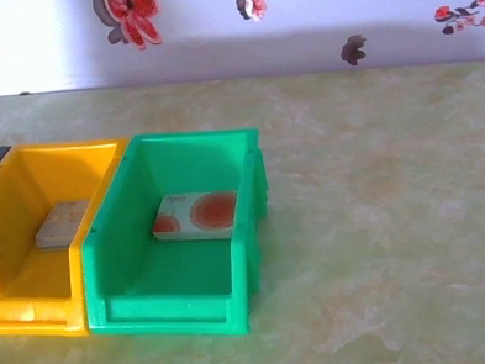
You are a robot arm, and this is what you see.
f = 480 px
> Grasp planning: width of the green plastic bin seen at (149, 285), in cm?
12.5 cm
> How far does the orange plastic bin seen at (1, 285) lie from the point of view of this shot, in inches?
16.5 in
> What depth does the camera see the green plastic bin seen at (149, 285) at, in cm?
41.6 cm
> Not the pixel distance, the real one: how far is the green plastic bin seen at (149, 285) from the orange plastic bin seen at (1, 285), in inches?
5.2 in
